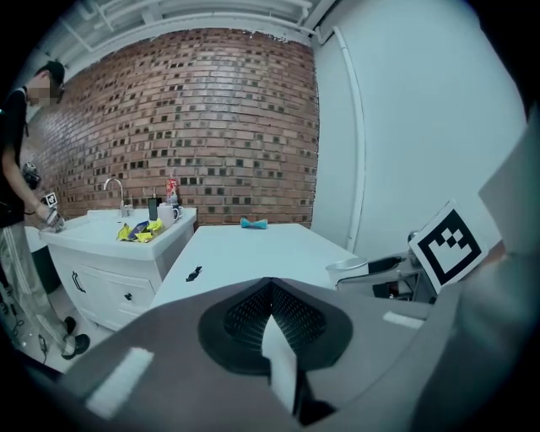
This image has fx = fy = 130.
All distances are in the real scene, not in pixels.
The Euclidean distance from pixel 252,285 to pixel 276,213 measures 31.5 inches.
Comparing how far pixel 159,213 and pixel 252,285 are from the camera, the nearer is pixel 252,285.
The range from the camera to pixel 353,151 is 22.6 inches.
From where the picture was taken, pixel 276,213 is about 35.0 inches away.
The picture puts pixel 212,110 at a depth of 24.7 inches.
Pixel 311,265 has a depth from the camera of 13.8 inches.
